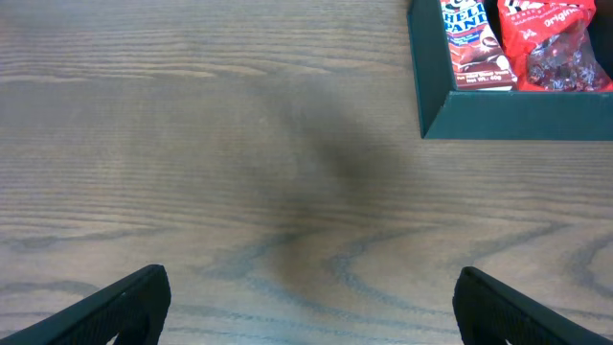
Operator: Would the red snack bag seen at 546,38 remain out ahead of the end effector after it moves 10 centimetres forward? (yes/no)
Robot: yes
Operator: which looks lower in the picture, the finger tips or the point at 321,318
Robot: the point at 321,318
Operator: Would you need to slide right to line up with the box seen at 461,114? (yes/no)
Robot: yes
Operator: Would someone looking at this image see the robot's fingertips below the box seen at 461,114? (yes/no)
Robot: yes
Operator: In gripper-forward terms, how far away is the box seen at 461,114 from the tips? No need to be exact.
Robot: 20 centimetres
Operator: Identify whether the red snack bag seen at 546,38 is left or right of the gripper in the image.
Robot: right
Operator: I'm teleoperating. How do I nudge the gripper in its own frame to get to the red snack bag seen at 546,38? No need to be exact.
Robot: right: 24 centimetres, up: 6 centimetres, forward: 27 centimetres
